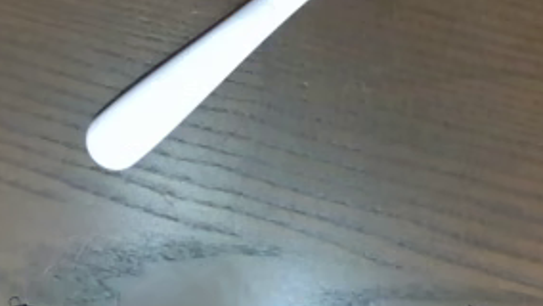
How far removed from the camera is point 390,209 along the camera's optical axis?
0.241 m

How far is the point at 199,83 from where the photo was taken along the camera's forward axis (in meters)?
0.224

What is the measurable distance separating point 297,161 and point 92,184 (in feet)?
0.259

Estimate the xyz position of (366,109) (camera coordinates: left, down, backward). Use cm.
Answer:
(-3.5, -1.6, -23.0)

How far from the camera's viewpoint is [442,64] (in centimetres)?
22.5

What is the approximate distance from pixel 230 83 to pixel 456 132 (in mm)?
85

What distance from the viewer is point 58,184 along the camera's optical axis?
238 mm

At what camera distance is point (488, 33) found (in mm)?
222

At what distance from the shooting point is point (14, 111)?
0.752ft

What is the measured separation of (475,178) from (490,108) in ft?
0.090

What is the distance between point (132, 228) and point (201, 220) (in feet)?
0.090

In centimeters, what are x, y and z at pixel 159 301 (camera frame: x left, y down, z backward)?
(4.5, 5.9, -25.2)

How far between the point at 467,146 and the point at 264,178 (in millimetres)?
77

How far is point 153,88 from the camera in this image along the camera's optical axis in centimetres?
22.5

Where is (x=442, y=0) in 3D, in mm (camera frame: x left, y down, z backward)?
(-60, -54, -219)

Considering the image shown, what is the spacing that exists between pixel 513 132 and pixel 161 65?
132mm

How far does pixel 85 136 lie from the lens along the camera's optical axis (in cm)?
23.2

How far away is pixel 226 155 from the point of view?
235 millimetres
